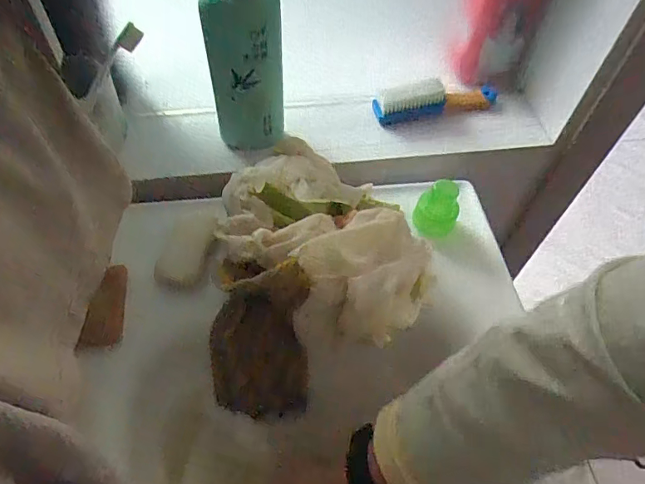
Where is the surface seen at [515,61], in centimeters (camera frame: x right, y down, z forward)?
(25.8, -24.1, 64.6)

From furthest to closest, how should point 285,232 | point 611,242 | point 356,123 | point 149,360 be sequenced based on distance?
point 611,242 → point 356,123 → point 149,360 → point 285,232

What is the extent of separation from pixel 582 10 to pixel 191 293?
1.857 ft

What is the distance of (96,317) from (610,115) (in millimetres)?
568

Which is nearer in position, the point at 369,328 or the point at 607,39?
the point at 369,328

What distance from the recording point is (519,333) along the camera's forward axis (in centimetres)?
27.5

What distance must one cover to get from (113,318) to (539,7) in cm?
56.0

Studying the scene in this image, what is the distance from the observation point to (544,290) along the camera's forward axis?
1.500 meters

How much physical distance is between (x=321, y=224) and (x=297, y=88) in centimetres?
30.1

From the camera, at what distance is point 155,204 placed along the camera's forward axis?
0.516 metres

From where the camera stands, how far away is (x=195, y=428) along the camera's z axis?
1.500 feet

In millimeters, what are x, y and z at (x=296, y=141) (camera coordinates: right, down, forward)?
(-27, -102, 494)

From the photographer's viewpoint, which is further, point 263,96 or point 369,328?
point 263,96

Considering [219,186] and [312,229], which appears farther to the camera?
[219,186]

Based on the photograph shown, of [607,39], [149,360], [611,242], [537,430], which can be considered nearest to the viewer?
[537,430]

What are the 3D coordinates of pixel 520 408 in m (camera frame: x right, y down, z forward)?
(0.110, 0.092, 0.268)

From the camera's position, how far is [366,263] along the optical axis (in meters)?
0.391

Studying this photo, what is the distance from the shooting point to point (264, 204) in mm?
407

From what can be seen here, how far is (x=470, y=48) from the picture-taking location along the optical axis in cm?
57.1

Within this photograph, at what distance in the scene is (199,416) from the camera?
0.460 metres

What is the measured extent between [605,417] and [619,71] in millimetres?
375

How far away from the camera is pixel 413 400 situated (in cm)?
34.2

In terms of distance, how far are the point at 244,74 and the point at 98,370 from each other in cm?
30.8
